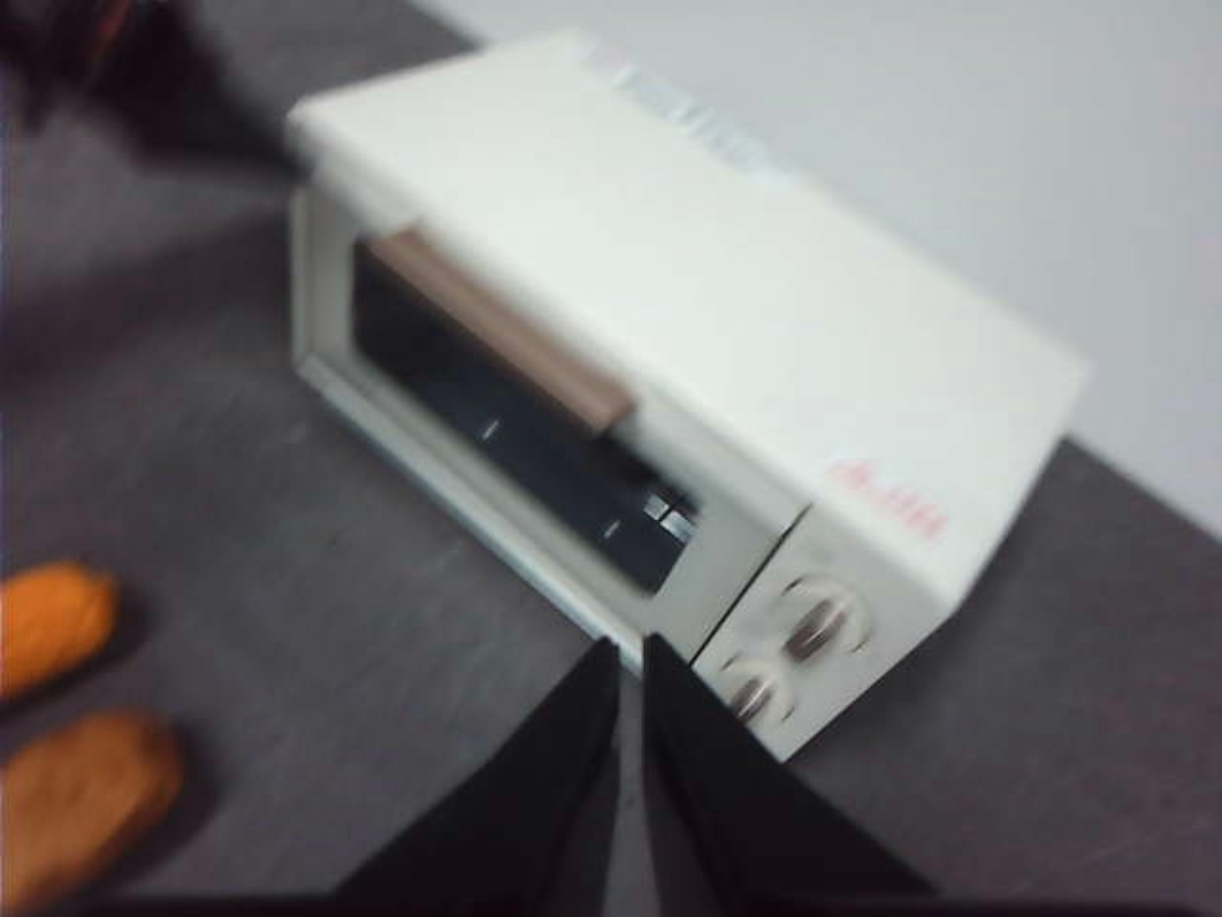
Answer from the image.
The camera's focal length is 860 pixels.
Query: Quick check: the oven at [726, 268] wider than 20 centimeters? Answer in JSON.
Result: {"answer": true}
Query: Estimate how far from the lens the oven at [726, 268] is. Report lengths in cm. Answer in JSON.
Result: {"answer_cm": 40.8}
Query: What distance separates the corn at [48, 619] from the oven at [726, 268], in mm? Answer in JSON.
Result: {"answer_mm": 342}
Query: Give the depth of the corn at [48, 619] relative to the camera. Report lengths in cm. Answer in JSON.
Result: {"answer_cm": 37.9}
